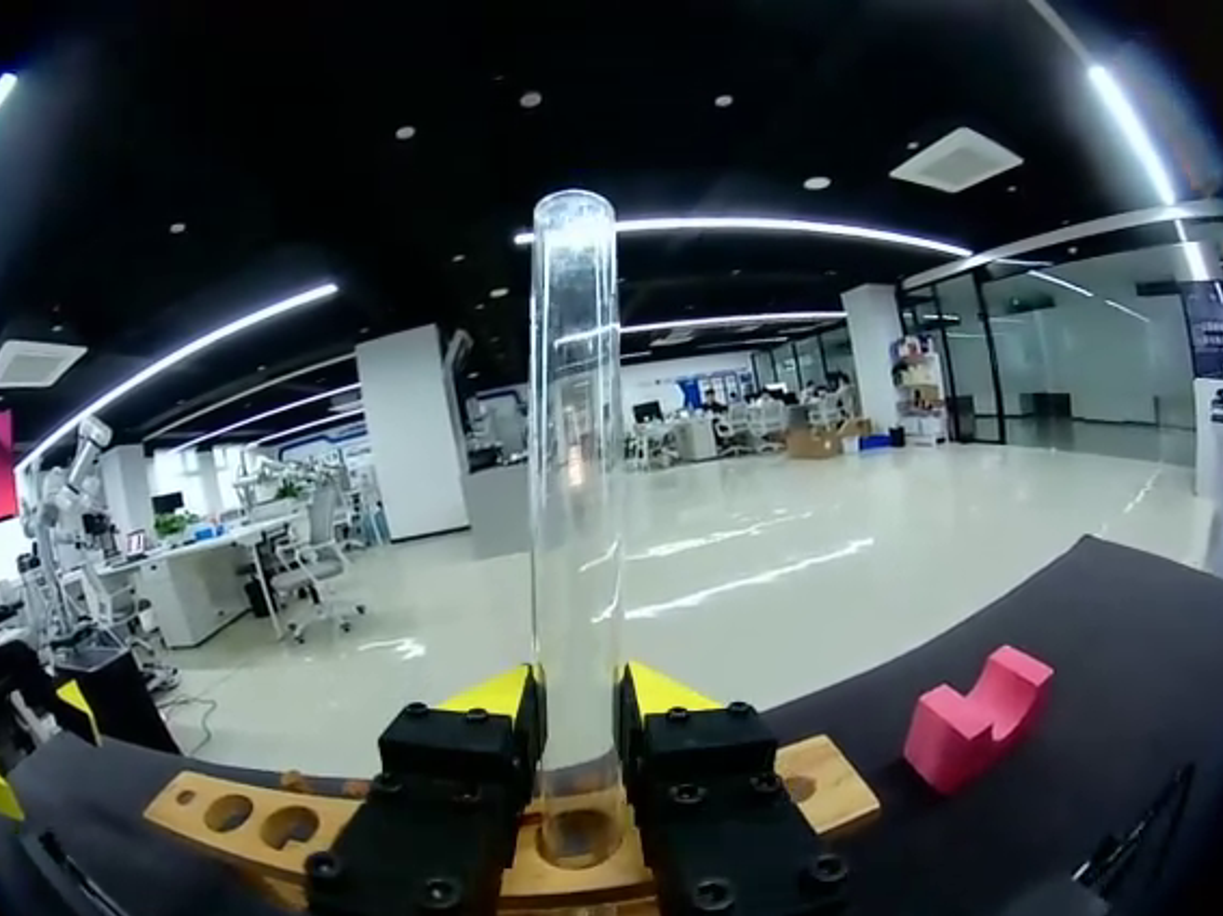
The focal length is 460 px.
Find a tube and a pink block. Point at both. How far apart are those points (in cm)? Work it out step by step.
Tube: at (573, 329), depth ≈ 9.3 cm
Pink block: at (934, 744), depth ≈ 14.1 cm
Gap in the image plane ≈ 21.6 cm
Depth gap = 14.1 - 9.3 = 4.8 cm
Total distance = sqrt(gap in the image plane^2 + depth gap^2) = sqrt(21.6^2 + 4.8^2) = 22.1 cm
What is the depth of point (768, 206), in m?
3.119
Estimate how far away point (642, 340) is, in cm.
527.8
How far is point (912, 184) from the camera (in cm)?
243.2
